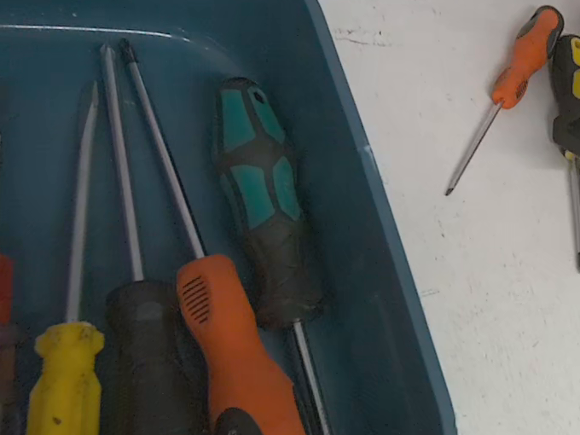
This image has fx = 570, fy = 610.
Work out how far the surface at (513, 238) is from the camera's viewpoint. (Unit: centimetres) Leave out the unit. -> 31.1
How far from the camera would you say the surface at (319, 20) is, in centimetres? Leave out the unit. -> 23.5
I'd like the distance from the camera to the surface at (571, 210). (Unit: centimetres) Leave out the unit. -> 32.8
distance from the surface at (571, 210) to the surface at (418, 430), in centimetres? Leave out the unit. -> 19.3
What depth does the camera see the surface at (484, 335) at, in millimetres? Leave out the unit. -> 285
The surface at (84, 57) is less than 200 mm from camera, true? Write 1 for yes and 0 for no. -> 0
